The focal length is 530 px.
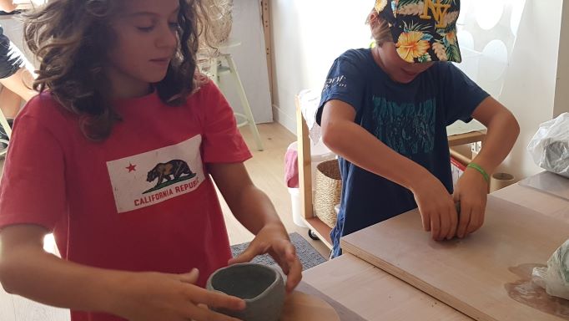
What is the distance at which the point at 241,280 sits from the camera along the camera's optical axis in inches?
25.1

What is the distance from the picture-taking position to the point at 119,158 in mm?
749

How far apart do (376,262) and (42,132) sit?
50cm

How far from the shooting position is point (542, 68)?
1.38m

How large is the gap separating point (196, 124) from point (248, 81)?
2.79m

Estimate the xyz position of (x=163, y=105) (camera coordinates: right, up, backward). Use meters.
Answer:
(-0.18, 0.08, -0.81)

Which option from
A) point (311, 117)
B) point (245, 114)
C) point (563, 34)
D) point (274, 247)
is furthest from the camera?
point (245, 114)

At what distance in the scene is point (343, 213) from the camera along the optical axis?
1104 millimetres

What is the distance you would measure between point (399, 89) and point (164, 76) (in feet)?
1.60

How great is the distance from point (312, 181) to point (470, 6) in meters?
0.91

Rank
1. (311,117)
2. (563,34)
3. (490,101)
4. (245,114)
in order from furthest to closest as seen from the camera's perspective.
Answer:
(245,114) → (311,117) → (563,34) → (490,101)

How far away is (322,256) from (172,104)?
4.41 feet

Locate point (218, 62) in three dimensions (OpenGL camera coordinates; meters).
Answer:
(-0.38, 0.57, -3.06)

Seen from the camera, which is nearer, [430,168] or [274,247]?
[274,247]

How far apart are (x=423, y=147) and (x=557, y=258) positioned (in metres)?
0.43

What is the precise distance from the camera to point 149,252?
0.80 metres

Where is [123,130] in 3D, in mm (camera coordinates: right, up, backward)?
(-232, 43, -759)

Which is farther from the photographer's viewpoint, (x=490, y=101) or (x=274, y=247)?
(x=490, y=101)

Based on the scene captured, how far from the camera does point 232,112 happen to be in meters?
0.87

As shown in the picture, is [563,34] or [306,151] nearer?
[563,34]

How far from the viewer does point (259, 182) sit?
108 inches

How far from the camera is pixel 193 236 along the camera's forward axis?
0.83 metres

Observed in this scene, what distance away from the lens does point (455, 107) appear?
3.65 ft
